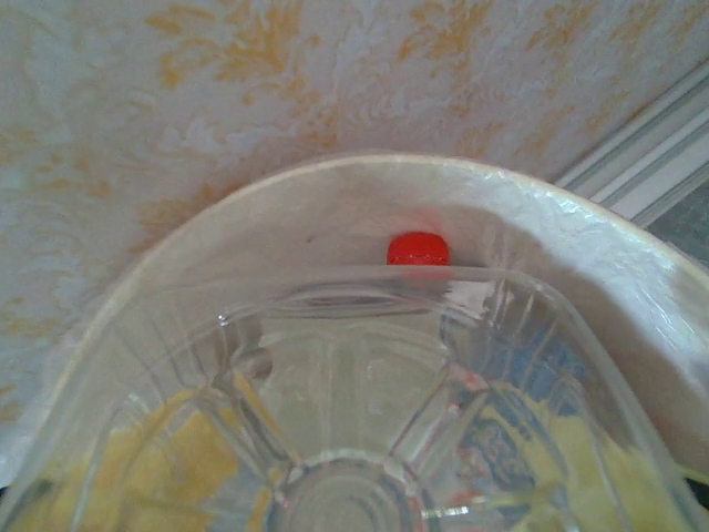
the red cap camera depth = 20.6 cm
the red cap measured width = 1.6 cm
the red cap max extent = 3.0 cm
